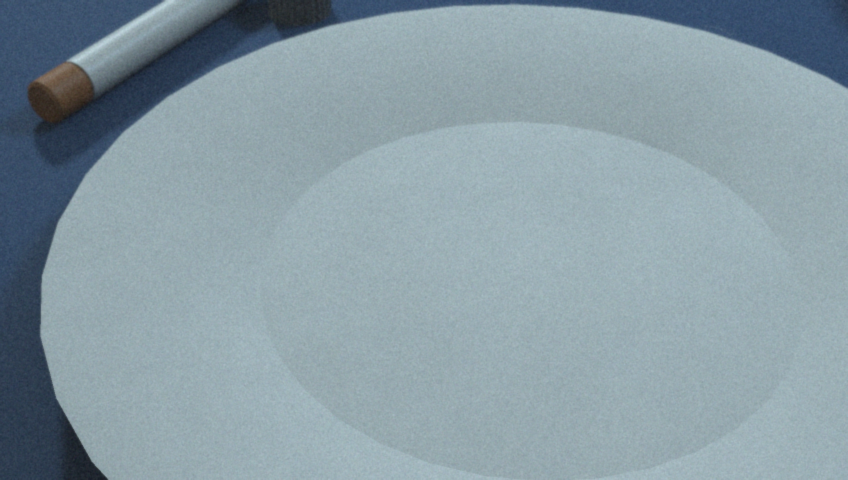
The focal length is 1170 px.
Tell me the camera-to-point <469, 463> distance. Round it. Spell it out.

twenty-five centimetres

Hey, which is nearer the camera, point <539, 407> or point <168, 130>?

point <539, 407>

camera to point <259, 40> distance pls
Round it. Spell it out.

forty centimetres

